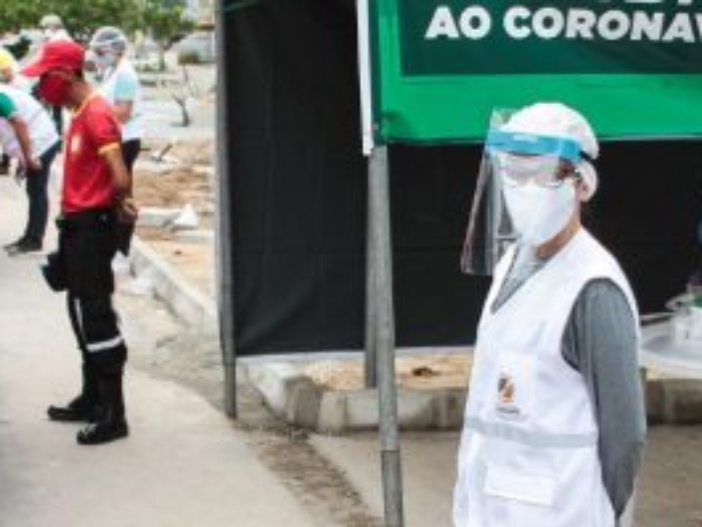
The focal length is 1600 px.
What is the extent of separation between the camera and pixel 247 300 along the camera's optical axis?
783cm

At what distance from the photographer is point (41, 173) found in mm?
13947

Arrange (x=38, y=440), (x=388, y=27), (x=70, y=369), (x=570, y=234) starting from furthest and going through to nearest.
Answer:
(x=70, y=369), (x=38, y=440), (x=388, y=27), (x=570, y=234)

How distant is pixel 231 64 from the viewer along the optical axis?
758 centimetres

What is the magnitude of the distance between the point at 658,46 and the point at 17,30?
134ft

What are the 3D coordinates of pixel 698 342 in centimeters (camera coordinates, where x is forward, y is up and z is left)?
(602, -30, -130)

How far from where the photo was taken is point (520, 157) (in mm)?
3564

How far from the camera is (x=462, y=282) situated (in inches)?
315

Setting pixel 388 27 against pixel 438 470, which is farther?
pixel 438 470

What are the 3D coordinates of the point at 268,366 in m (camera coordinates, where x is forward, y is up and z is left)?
(8.49, -0.55, 0.44)

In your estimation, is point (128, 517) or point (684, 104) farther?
point (128, 517)

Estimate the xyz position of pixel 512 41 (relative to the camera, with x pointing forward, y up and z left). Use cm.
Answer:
(505, 70, -51)

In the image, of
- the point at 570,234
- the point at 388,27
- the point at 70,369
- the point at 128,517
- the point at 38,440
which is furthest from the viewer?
the point at 70,369

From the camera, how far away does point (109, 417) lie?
24.9 ft

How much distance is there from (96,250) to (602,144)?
2.43m

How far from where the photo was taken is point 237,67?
7.61 meters

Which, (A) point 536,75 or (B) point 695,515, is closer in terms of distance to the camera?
(A) point 536,75

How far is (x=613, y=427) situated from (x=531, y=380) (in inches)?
8.0

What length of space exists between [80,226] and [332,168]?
1279 millimetres

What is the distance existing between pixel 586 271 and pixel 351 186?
175 inches

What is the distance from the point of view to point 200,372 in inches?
365

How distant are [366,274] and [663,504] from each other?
1927mm

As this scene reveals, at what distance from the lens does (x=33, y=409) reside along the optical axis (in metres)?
8.21
